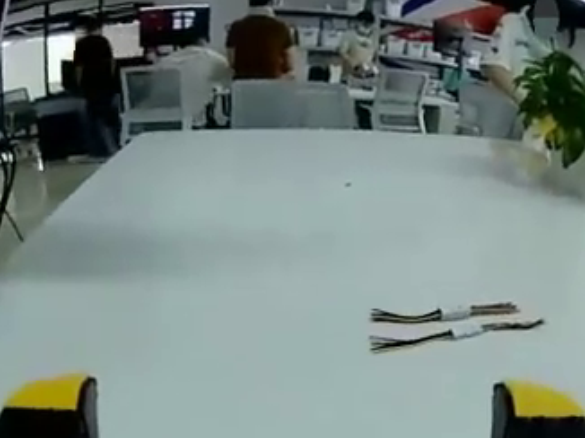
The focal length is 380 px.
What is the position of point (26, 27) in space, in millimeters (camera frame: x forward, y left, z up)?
(4105, 4018, 2815)

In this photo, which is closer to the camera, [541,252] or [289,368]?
[289,368]

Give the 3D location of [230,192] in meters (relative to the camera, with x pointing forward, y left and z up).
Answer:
(0.635, 0.105, 0.043)

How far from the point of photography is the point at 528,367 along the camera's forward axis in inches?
10.24

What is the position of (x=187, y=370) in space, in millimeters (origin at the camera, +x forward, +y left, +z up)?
(265, 80, -115)

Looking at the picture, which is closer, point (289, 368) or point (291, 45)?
point (289, 368)

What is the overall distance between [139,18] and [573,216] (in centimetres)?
345.5

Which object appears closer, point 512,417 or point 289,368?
point 512,417

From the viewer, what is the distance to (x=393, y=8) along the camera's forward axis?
5202mm

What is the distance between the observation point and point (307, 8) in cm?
513.8

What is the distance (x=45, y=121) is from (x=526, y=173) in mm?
4645

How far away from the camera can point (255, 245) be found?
0.46 meters

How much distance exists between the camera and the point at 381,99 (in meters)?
3.05

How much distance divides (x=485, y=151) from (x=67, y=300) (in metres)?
1.16

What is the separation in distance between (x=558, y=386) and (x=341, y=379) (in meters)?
0.18

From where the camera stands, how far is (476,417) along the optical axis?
0.22 m

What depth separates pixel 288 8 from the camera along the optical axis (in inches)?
197.95

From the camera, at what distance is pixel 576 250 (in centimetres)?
46.0

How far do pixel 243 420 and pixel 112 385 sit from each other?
103mm

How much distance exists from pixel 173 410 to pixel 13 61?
606.9 cm

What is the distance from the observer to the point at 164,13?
2.91 meters

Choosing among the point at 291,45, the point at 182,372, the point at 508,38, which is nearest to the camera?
the point at 182,372

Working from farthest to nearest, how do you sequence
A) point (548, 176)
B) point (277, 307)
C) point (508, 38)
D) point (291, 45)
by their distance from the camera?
point (291, 45), point (508, 38), point (548, 176), point (277, 307)
